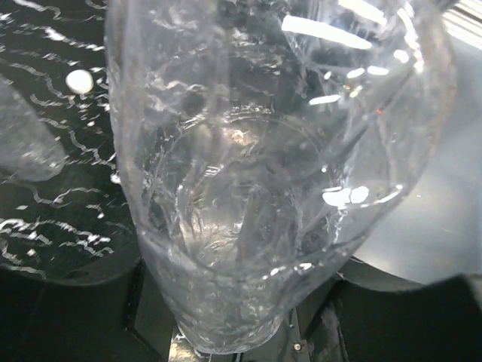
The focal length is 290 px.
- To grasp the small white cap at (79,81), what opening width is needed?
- The small white cap at (79,81): about 1.4 in.
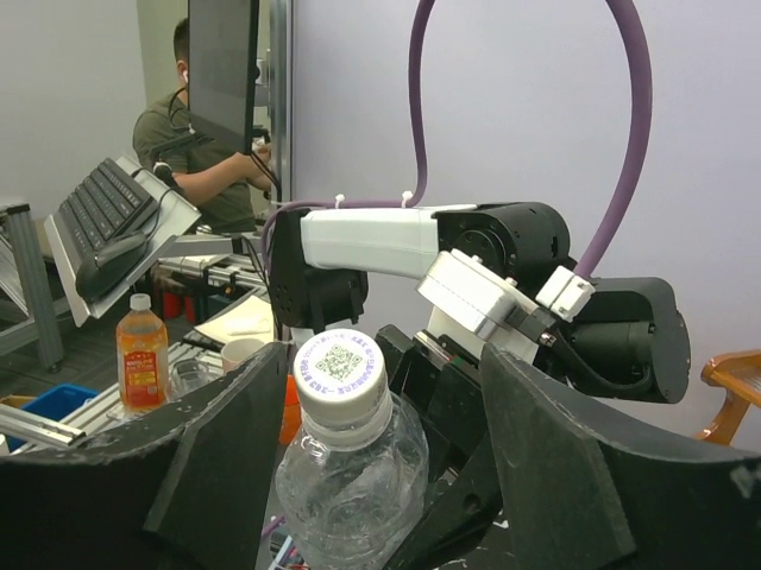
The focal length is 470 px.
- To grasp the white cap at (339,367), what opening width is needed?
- The white cap at (339,367): about 1.2 in.
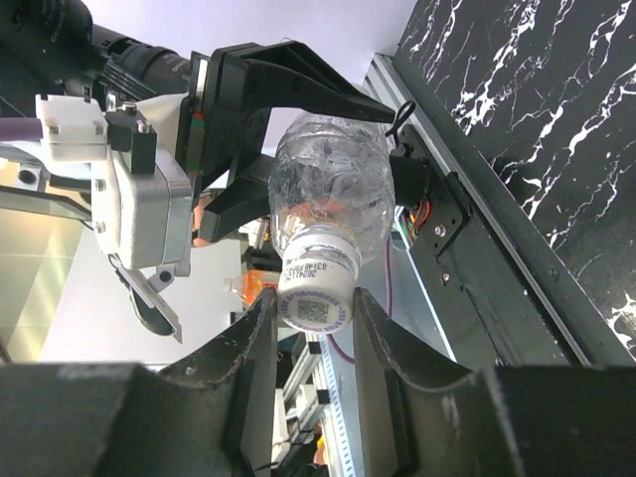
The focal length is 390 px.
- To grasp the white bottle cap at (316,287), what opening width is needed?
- The white bottle cap at (316,287): about 1.1 in.
